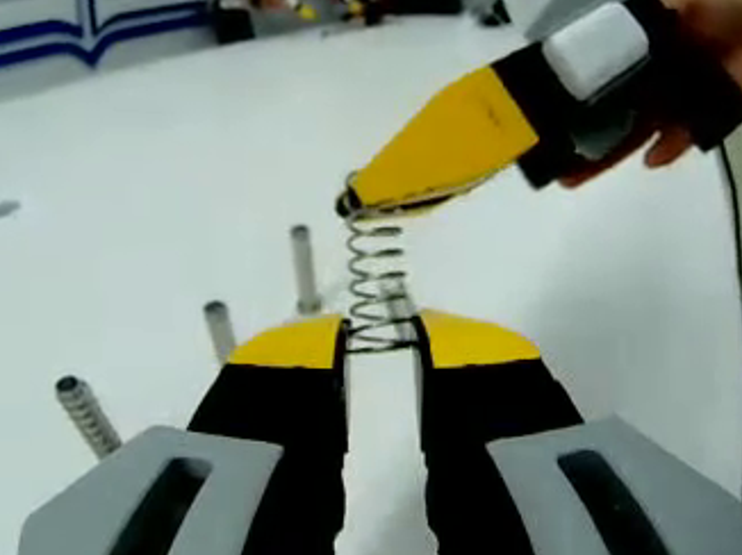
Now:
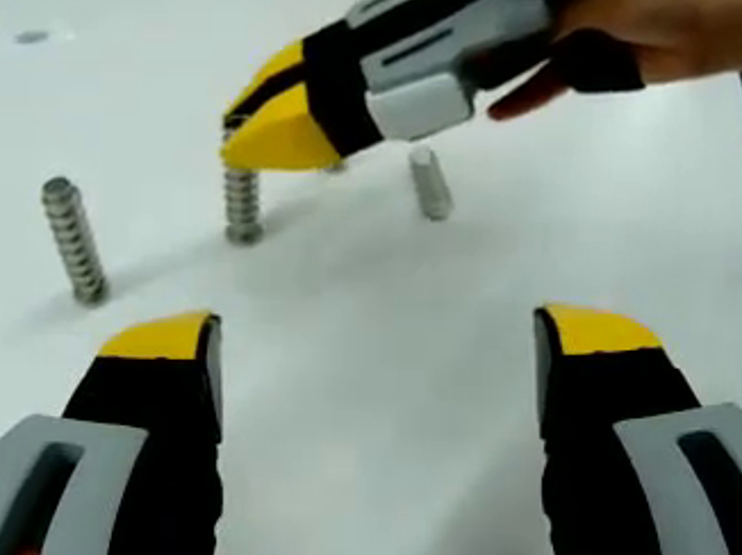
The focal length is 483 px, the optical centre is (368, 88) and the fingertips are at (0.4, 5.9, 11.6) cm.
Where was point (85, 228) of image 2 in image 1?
[101, 416]
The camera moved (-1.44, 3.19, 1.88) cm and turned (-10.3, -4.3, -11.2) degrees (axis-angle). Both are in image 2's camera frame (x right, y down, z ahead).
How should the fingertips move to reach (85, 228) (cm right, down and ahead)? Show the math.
Same point in image 1: (101, 416)
Lens distortion: too large to triangulate
Depth by eye ≈ 15.5 cm
Right of the camera ≈ -10.7 cm
Down from the camera ≈ 5.3 cm
Offset = (right, down, depth) - fingertips = (-10.7, 5.3, 15.5) - (0.4, 5.9, 11.6) = (-11.1, -0.6, 3.9) cm
Between the fingers? no
